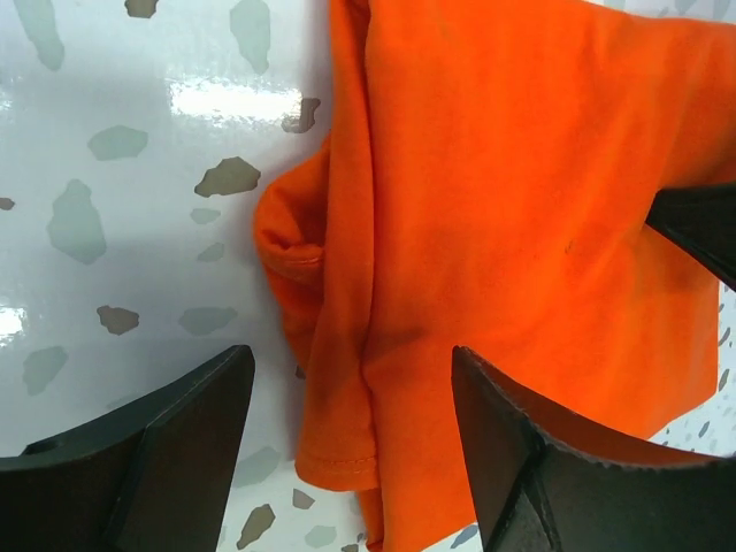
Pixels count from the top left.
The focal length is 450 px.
Prompt: How far away from the viewer does the surface at (476,469) sit (centimeters)? Format: JSON
Response: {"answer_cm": 11.3}

Prompt: What distance separates the surface at (135,294) from the surface at (290,267) (centimeters)? Format: JSON
Response: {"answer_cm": 4.5}

Prompt: how far away is the surface at (4,267) from the surface at (476,469)
In centimeters, please. Format: JSON
Response: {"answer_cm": 13.1}

Prompt: Judging by depth only, is the surface at (135,294) nearer to the viewer than the surface at (703,30)? Format: JSON
Response: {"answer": true}

